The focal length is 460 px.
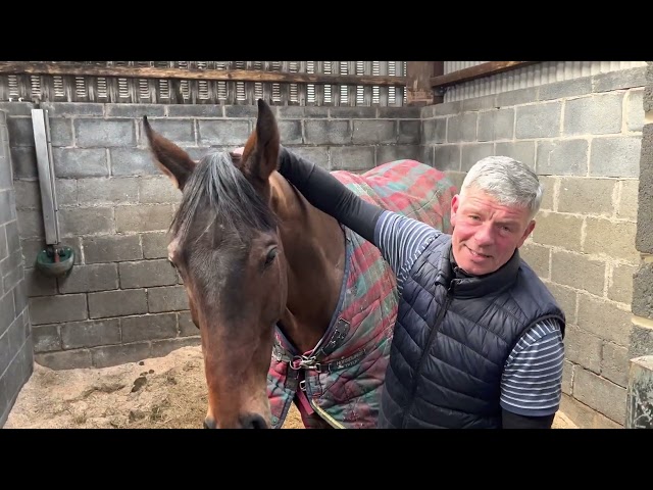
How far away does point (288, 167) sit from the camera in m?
1.53

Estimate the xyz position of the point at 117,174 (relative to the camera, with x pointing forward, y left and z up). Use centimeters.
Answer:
(347, 156, 53)

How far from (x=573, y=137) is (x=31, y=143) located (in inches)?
138

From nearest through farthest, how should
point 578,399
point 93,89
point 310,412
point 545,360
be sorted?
point 545,360 → point 310,412 → point 578,399 → point 93,89

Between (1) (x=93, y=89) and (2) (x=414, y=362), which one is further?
(1) (x=93, y=89)

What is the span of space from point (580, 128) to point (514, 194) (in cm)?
185

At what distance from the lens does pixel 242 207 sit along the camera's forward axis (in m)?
1.19

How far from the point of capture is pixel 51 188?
328cm

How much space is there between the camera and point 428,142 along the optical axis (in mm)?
4125

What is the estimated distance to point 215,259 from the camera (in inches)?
43.7

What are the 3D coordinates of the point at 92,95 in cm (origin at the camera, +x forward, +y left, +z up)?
(342, 173, 111)

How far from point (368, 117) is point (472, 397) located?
3238 mm

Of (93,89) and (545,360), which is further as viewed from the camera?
(93,89)

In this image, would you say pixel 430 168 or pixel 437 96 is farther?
pixel 437 96

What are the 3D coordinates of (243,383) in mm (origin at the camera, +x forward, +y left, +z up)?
(1142, 205, -341)

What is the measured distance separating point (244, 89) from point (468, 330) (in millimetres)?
3184

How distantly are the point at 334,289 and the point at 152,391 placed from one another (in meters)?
2.27

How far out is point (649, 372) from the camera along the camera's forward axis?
0.83 meters

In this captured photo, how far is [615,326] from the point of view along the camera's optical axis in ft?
7.89

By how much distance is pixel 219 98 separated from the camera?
3.70 m

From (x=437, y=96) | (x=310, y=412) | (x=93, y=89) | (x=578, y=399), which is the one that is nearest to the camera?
(x=310, y=412)

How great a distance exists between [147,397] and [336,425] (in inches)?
80.1

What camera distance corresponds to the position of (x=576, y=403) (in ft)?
8.82
